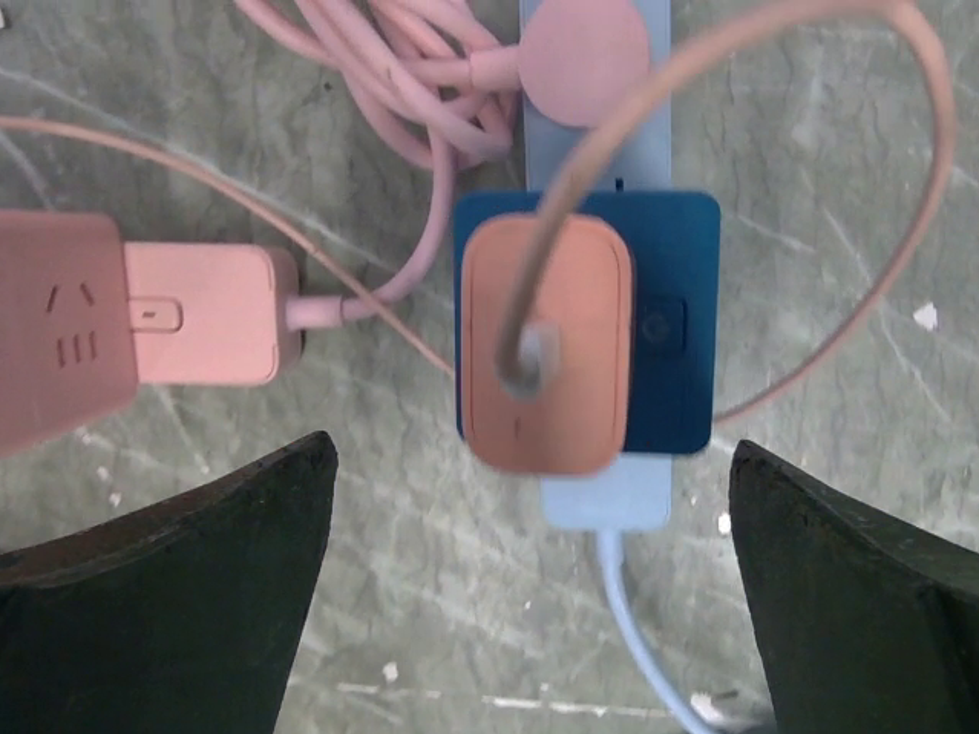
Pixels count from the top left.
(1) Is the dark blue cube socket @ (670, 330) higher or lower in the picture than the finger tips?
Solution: higher
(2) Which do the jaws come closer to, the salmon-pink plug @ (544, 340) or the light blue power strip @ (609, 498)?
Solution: salmon-pink plug
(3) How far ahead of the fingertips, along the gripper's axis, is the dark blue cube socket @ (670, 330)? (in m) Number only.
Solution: 0.018
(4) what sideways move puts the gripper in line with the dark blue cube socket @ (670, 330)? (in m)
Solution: 0.030 to the right
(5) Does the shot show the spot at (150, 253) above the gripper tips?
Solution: yes
